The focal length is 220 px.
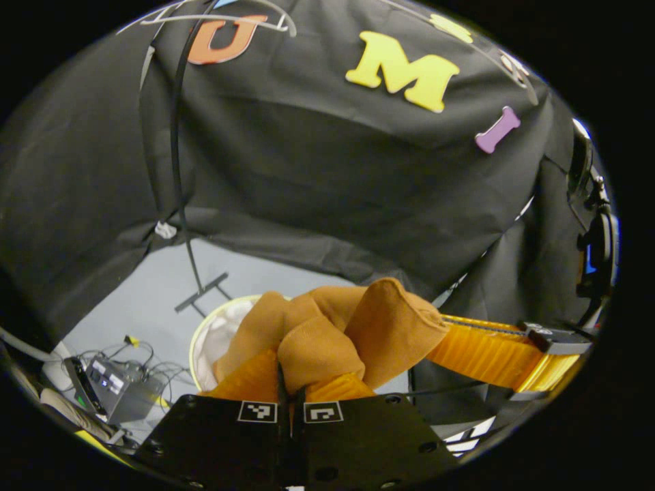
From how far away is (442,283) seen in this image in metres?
1.049

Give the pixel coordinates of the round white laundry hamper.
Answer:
(213,334)

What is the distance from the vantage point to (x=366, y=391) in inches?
3.20

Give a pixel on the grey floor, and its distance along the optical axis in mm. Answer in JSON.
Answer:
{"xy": [151, 307], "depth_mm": 586}

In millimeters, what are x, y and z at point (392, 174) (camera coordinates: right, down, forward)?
(237, -280, 713)

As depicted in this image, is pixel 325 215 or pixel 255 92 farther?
pixel 325 215

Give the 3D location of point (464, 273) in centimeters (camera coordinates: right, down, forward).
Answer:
(73.8, 16.2, 98.6)

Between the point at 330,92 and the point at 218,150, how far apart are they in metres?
0.446

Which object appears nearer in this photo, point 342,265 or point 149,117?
point 149,117

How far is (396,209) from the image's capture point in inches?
32.28

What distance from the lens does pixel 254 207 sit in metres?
0.827

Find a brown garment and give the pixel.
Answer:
(336, 334)

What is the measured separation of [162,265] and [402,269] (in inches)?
45.09

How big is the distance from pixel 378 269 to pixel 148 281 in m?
1.068

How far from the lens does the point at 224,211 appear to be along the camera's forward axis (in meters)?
0.839

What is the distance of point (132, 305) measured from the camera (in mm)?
551

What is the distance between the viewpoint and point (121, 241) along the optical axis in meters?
0.613

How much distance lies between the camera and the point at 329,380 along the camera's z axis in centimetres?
9.3

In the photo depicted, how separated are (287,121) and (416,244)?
0.773 m

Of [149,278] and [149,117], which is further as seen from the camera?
[149,278]
